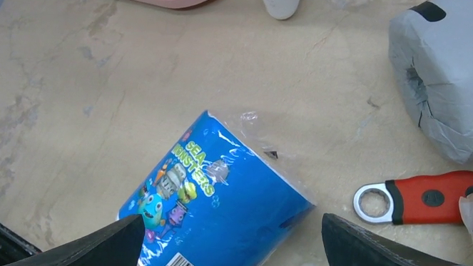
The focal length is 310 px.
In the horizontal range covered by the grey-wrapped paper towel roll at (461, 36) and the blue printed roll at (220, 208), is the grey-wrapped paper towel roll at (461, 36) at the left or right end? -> right
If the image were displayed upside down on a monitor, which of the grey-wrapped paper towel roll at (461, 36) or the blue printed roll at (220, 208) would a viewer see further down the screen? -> the grey-wrapped paper towel roll
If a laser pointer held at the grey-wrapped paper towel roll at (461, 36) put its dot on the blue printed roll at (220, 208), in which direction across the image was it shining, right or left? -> left
